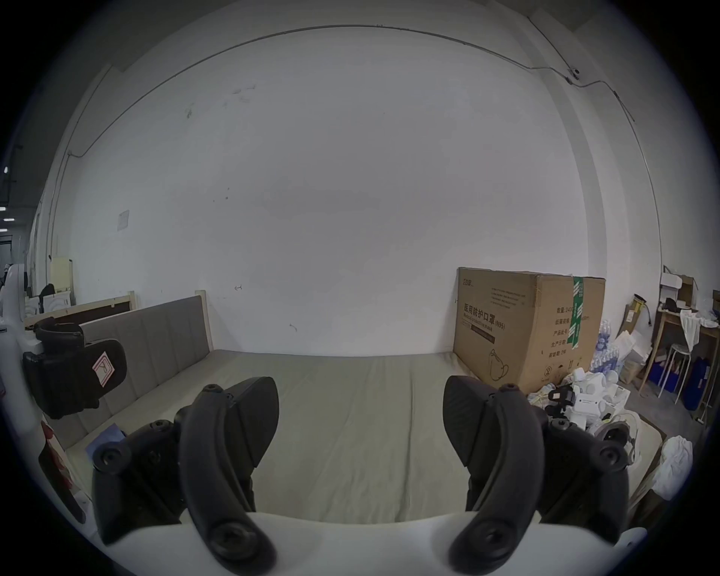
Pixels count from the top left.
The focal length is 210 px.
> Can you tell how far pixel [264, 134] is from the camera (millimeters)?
1007 mm.
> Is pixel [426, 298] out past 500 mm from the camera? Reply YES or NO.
YES.
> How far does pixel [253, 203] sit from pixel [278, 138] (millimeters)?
433 mm.
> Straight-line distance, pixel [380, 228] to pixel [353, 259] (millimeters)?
216 mm.
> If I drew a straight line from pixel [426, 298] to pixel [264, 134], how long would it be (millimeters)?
1390 mm.
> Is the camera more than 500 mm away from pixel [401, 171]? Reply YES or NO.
YES.
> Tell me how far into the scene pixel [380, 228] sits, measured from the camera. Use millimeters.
1083 mm.
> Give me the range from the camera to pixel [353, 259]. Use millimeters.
1102 mm.
